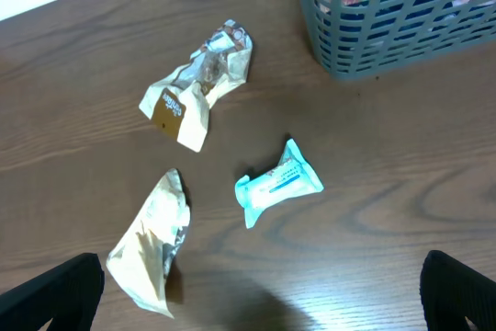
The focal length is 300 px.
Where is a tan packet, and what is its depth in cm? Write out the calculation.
Pixel: (153, 243)
Opposite edges: (137, 304), (158, 182)
Size in pixels = sqrt((158 - 137)**2 + (304 - 182)**2) = 124 px
True size ~ 17.9 cm
Depth = focal length * true size / size in pixels = 300 * 17.9 / 124 = 43.3 cm
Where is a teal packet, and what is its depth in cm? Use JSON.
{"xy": [277, 185], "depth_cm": 41.5}
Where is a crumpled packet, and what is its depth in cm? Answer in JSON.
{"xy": [196, 92], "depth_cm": 46.8}
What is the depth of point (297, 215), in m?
0.445
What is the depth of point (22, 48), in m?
0.625
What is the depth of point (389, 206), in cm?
42.2
